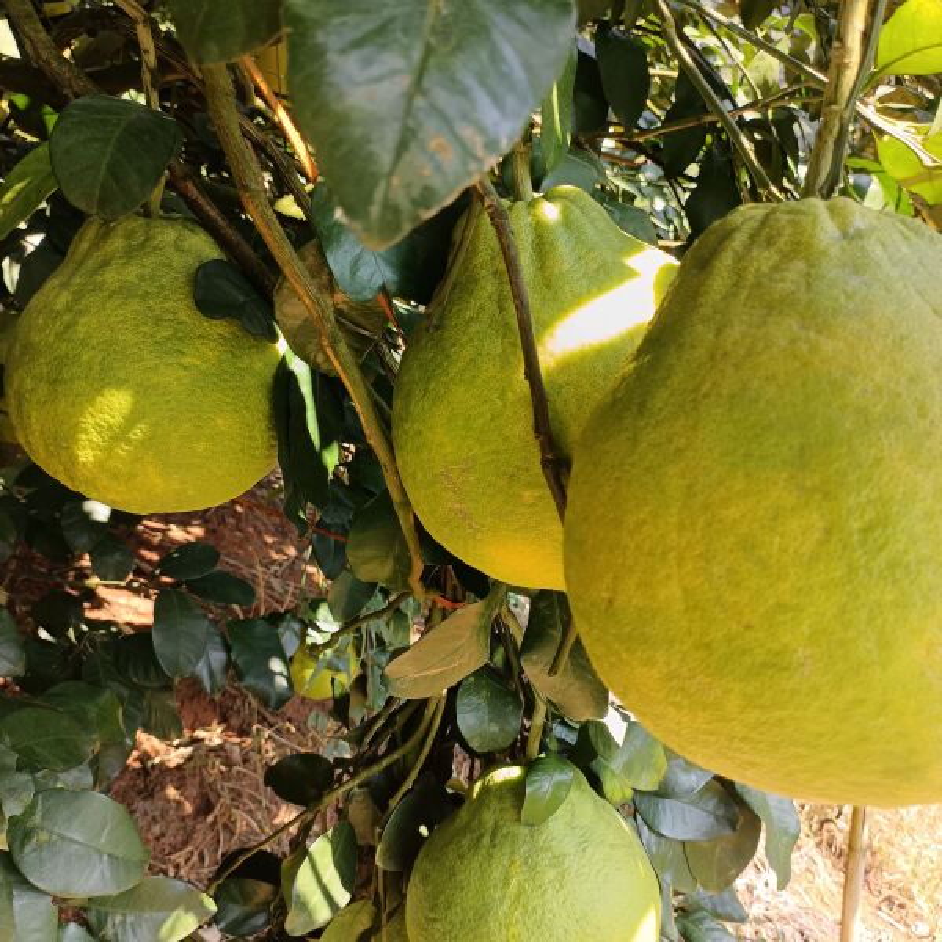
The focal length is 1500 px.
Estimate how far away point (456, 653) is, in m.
0.771
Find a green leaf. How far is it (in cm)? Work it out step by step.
Position in the image: (77, 845)
Endpoints: (10, 828), (146, 862)
Apparent span = sqrt((146 - 10)^2 + (862 - 828)^2) = 140 px
True span ≈ 8.1 cm
Distance from the camera = focal length * true span / apparent span = 1500 * 8.1 / 140 = 86.8 cm
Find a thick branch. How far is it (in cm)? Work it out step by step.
Position in the image: (311, 297)
Endpoints: (203, 71), (419, 594)
Apparent span = sqrt((419 - 203)^2 + (594 - 71)^2) = 566 px
True span ≈ 26.3 cm
Distance from the camera = focal length * true span / apparent span = 1500 * 26.3 / 566 = 69.7 cm
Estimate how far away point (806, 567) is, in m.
0.487
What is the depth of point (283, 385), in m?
0.791
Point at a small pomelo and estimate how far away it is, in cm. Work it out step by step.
Position in the image: (490, 385)
Endpoints: (452, 551), (584, 193)
Apparent span = sqrt((584 - 452)^2 + (551 - 193)^2) = 382 px
True span ≈ 16.1 cm
Distance from the camera = focal length * true span / apparent span = 1500 * 16.1 / 382 = 63.2 cm
